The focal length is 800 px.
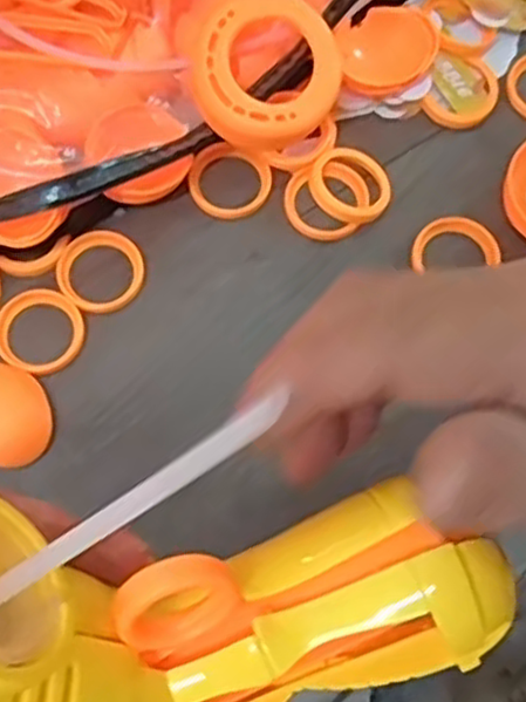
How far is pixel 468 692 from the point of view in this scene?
1.038ft

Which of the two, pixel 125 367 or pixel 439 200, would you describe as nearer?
pixel 125 367

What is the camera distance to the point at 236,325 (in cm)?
32.5

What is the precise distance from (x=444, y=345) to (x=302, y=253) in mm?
196

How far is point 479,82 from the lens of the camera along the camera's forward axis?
1.201 ft

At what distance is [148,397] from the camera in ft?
1.032

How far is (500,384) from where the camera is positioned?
14.6 centimetres

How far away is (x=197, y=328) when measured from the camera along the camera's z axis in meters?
0.325

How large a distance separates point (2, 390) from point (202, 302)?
0.284ft

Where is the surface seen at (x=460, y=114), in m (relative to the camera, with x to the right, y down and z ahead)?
(0.086, -0.103, 0.361)

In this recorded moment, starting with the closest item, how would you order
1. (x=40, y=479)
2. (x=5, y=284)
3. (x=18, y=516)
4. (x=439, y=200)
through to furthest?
(x=18, y=516) → (x=40, y=479) → (x=5, y=284) → (x=439, y=200)

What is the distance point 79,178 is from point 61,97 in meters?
0.039

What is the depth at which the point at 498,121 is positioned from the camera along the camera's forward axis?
14.61 inches

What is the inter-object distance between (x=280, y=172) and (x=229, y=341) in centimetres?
8.1

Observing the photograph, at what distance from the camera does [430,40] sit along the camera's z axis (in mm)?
351

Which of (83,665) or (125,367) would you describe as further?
(125,367)

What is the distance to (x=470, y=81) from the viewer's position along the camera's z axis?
36.6cm

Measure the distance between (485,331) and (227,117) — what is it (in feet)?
0.641

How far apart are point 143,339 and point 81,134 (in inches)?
3.27

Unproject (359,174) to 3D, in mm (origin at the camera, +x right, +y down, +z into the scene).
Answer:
(41, -75, 349)

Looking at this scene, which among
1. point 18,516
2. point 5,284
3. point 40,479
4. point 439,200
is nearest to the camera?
point 18,516

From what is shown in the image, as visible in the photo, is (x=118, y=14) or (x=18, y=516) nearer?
(x=18, y=516)

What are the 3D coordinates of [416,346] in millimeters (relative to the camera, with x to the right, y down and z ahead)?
(28, -1, 150)
